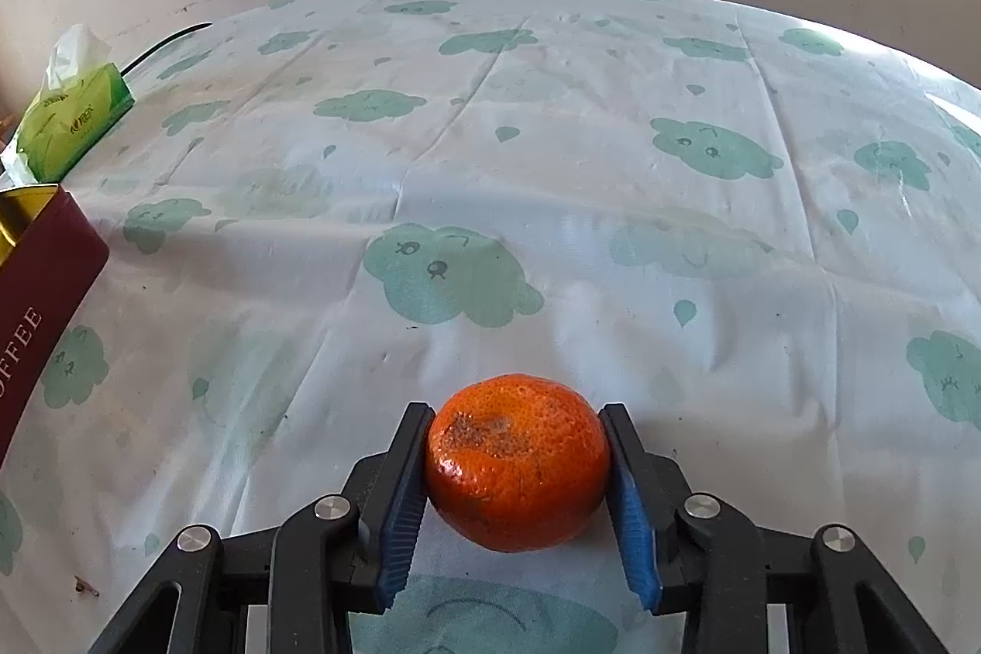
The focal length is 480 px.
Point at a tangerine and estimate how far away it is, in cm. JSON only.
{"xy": [518, 462], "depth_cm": 9.1}
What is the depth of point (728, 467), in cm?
11.6
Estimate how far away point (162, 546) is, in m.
0.104
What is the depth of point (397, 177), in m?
0.198
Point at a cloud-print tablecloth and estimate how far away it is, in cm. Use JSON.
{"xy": [596, 203], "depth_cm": 17.5}
